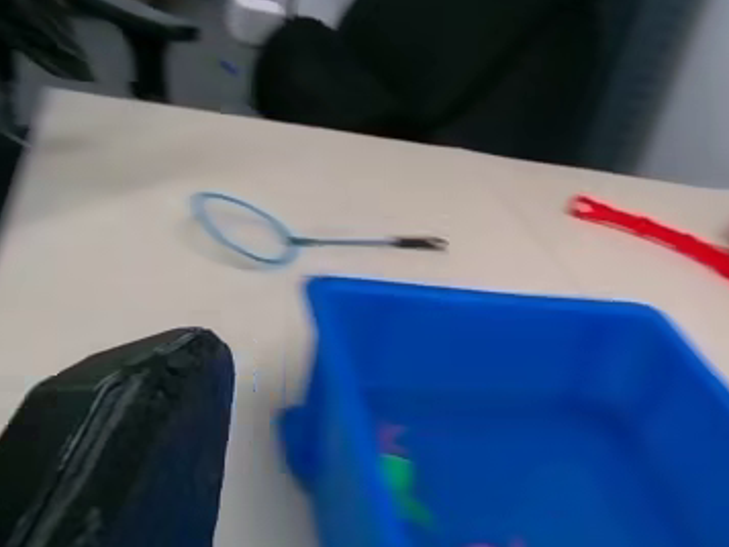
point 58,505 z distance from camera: 6 cm
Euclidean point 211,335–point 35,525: 4 cm
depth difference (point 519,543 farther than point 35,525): 27 cm
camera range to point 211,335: 10 cm
